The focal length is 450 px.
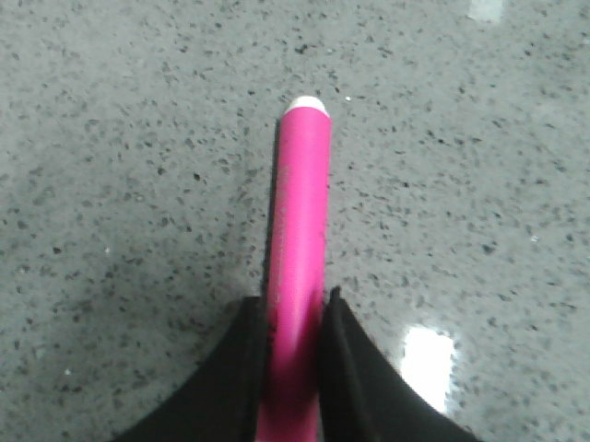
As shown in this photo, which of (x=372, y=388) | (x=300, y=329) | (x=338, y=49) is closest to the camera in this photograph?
(x=372, y=388)

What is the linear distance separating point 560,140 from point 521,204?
0.027 metres

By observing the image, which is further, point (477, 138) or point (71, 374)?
point (477, 138)

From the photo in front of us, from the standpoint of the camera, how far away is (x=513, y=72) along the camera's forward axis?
157 mm

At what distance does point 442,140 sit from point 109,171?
10.7 centimetres

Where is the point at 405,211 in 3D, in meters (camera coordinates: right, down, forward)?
(0.034, 0.003, 0.140)

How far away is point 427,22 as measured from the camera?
0.163 m

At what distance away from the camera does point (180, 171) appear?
0.470 ft

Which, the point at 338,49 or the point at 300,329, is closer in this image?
the point at 300,329

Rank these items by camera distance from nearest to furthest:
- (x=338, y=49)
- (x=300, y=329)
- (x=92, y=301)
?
1. (x=300, y=329)
2. (x=92, y=301)
3. (x=338, y=49)

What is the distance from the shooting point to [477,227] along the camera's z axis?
13.9 centimetres

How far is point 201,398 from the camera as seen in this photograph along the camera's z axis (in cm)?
7.1

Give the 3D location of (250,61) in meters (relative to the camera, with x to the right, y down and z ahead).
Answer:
(-0.016, -0.049, 0.157)

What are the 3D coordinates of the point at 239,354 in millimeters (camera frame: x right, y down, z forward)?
(-10, 28, 85)

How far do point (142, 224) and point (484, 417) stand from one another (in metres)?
0.110

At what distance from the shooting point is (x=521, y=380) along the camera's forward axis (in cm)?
12.6

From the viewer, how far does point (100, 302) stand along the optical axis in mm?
130

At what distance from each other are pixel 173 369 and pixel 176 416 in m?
0.063

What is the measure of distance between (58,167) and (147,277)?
0.152ft

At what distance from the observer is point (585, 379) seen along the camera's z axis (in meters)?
0.126

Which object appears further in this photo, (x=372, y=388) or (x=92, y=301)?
(x=92, y=301)

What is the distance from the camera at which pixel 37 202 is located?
5.49 inches
